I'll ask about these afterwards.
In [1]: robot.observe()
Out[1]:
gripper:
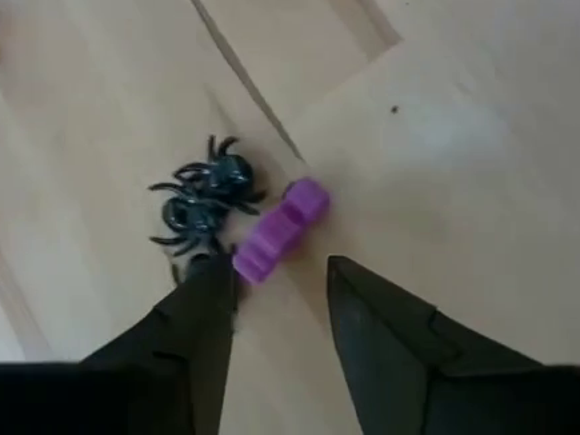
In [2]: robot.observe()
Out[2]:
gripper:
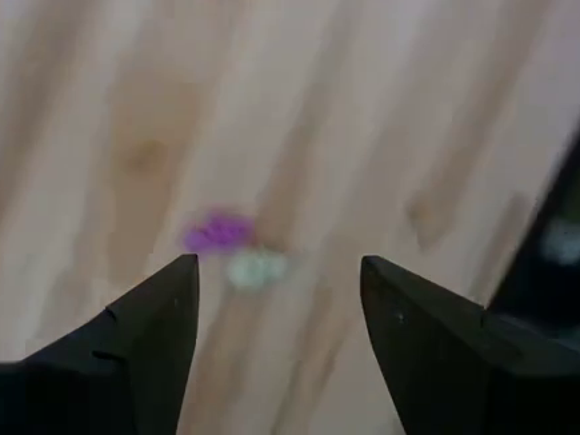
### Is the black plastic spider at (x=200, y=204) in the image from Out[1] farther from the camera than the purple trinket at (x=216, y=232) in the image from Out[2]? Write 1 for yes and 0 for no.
0

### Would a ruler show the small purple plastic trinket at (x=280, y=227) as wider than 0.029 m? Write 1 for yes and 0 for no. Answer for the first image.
0

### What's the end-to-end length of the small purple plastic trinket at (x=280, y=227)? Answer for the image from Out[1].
Around 0.04 m.

